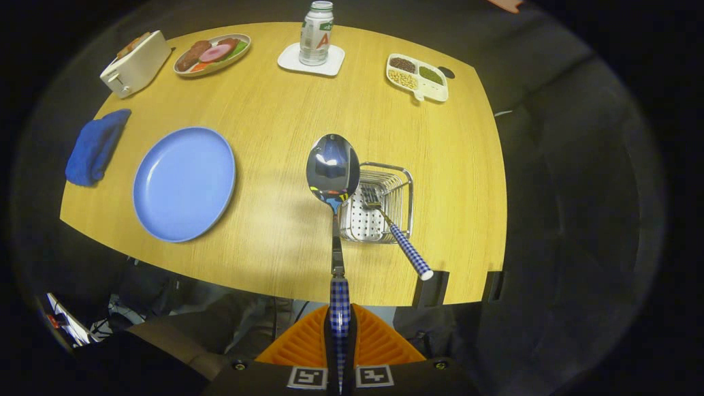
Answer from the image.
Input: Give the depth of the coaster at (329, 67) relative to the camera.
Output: 40.2cm
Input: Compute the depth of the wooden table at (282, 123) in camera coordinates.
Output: 35.9cm
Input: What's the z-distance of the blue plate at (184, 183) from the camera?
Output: 29.4cm
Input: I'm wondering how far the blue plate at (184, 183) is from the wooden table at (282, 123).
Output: 20.6cm
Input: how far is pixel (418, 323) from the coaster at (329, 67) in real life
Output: 127.5cm
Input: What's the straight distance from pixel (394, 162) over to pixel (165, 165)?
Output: 40.7cm
